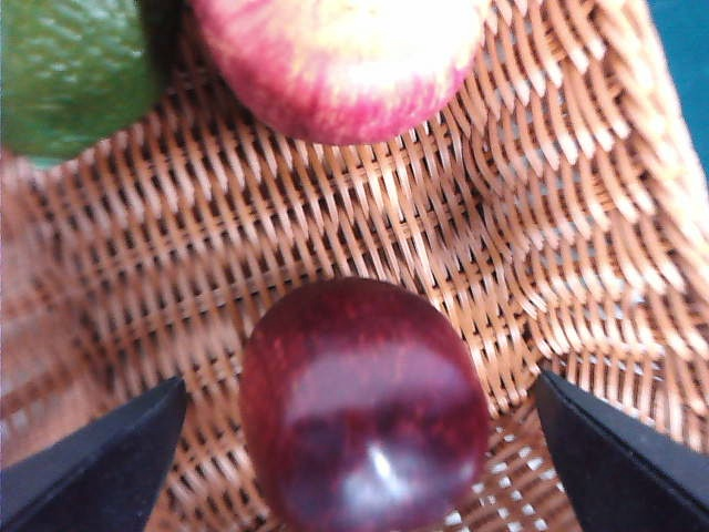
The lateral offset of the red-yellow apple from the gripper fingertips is 5 mm left.
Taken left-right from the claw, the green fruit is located 65 mm left.
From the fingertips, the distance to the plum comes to 16 mm.
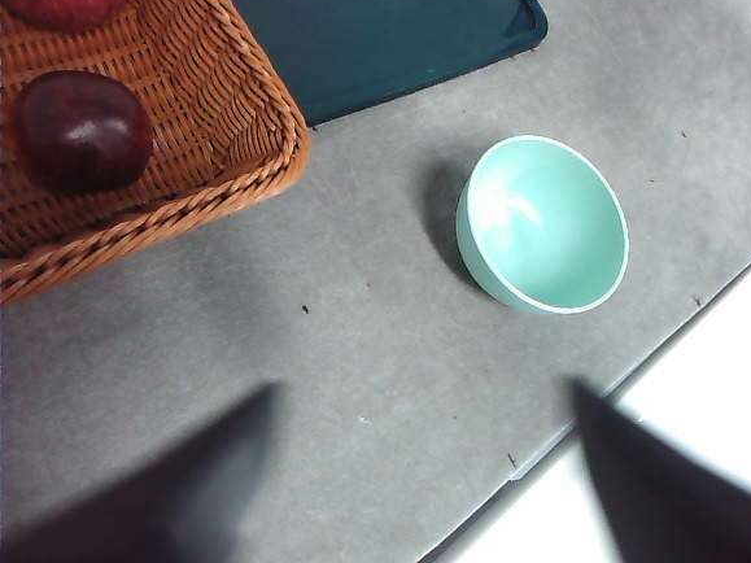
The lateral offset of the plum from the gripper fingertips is 154 mm left.
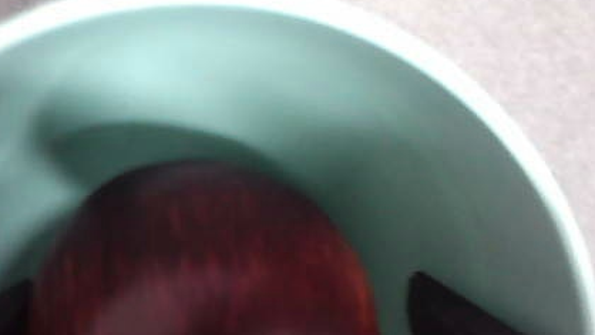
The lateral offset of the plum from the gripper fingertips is 3 mm left.
